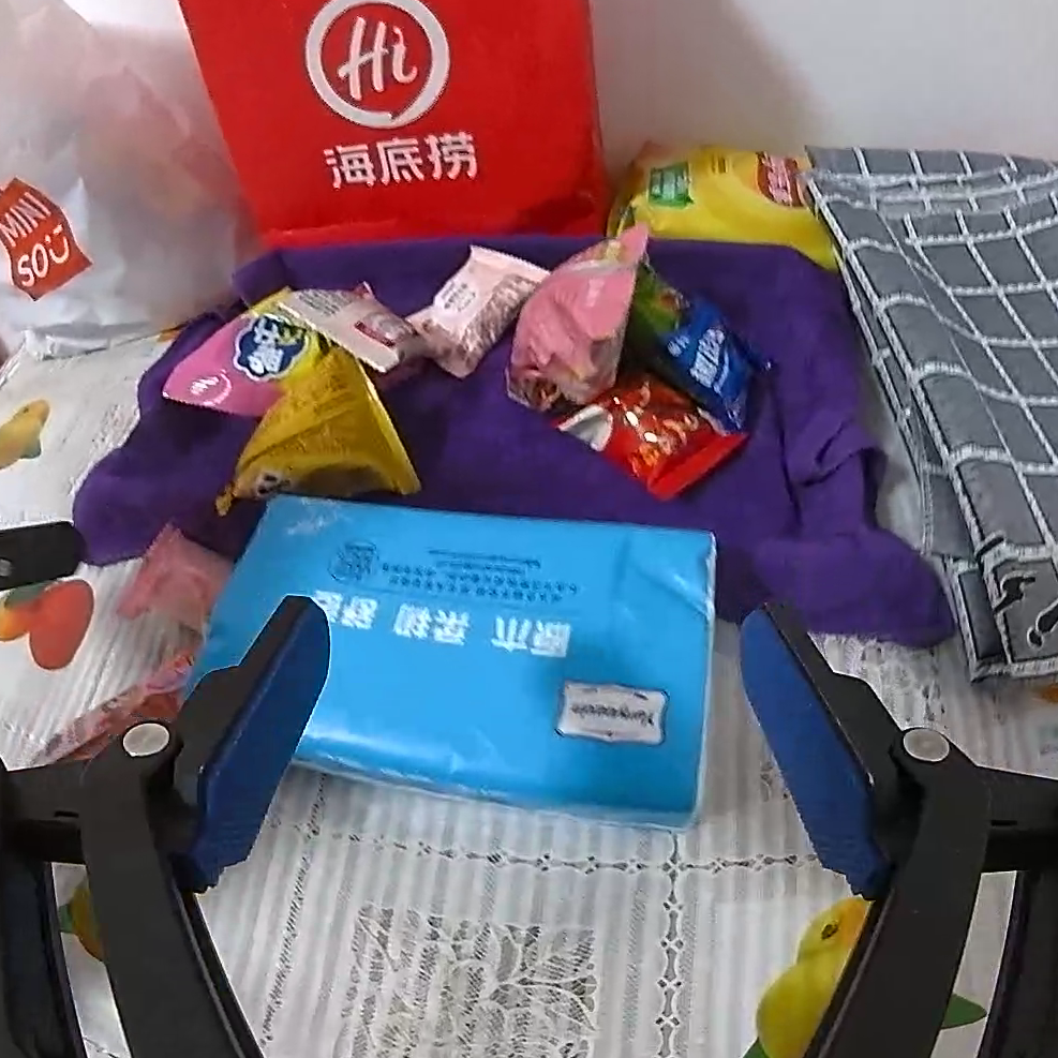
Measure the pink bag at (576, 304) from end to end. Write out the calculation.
Physical size ~ 7.5 cm
Opposite edges: (551, 410), (590, 247)
Size in pixels = sqrt((590 - 551)**2 + (410 - 247)**2) = 168 px
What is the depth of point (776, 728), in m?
0.093
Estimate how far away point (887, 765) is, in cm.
6.7
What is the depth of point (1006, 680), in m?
0.188
